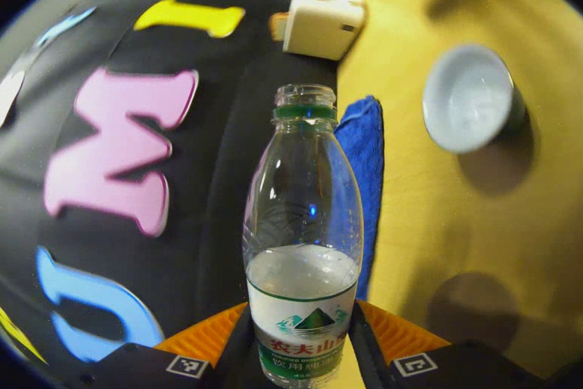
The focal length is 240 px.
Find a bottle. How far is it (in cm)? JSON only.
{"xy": [303, 239], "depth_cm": 9.7}
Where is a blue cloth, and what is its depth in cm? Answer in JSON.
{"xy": [359, 132], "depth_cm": 38.0}
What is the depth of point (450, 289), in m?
0.151
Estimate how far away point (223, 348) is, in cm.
8.4
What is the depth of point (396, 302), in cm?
21.5
